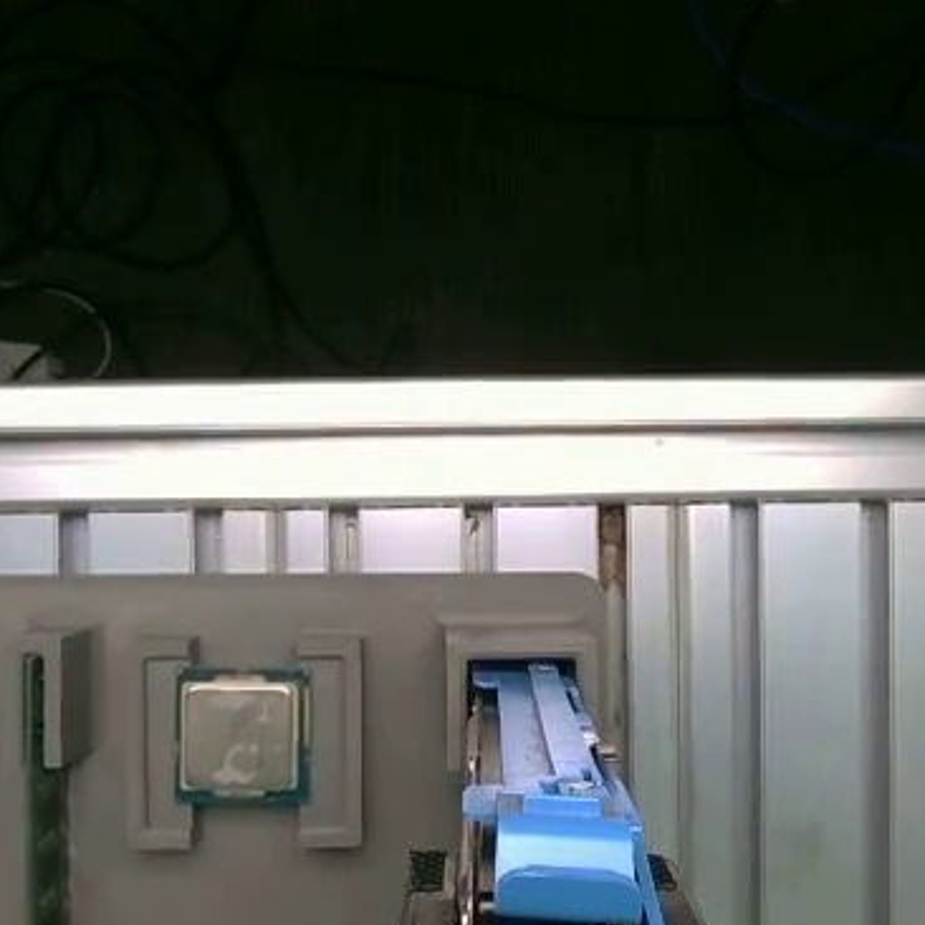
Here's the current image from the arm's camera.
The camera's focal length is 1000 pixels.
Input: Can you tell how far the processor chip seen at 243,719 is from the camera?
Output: Around 10.9in.
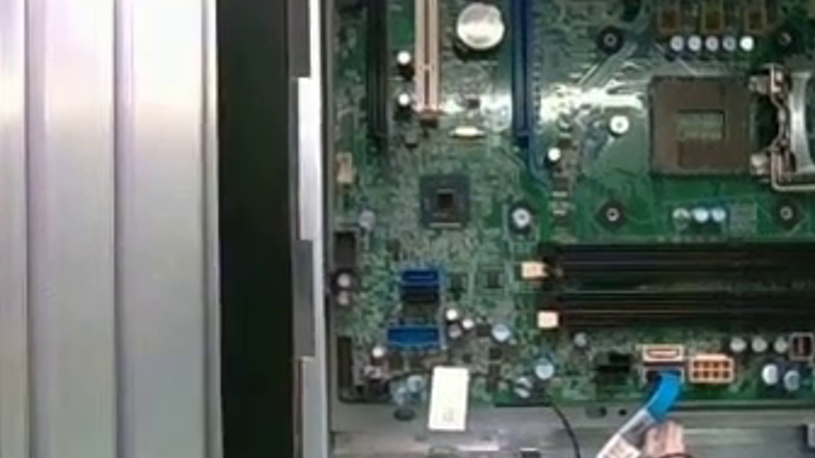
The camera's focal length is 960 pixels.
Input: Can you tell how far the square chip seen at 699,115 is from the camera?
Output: Around 16.1in.
